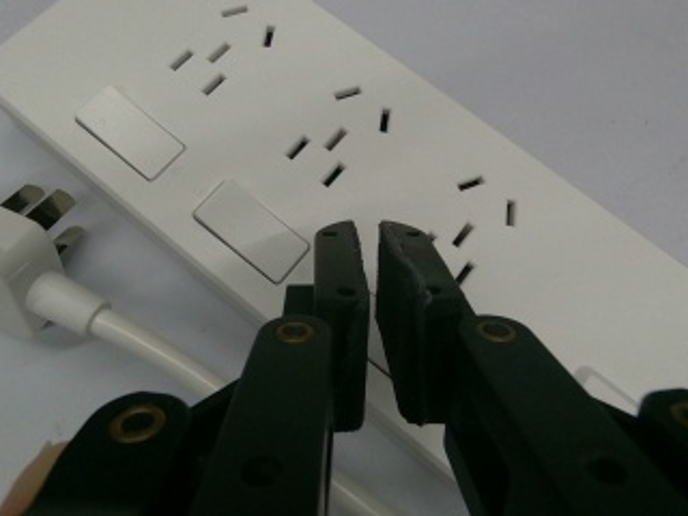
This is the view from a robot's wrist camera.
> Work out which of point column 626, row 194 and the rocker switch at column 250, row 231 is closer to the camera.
rocker switch at column 250, row 231
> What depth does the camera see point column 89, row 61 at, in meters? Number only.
0.132
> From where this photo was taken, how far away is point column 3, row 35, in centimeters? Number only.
16.0
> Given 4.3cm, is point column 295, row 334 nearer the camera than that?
Nope.
